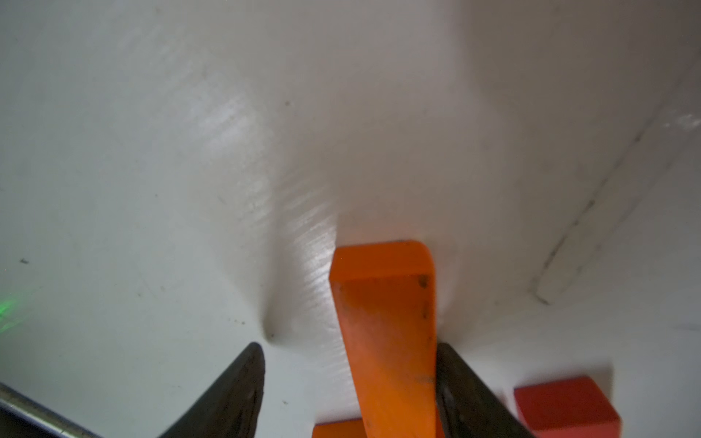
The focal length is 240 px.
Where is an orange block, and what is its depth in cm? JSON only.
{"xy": [383, 276], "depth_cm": 6.4}
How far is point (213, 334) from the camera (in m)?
0.100
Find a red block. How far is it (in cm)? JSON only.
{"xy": [566, 408], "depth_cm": 9.2}
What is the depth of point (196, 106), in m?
0.061
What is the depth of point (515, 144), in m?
0.061
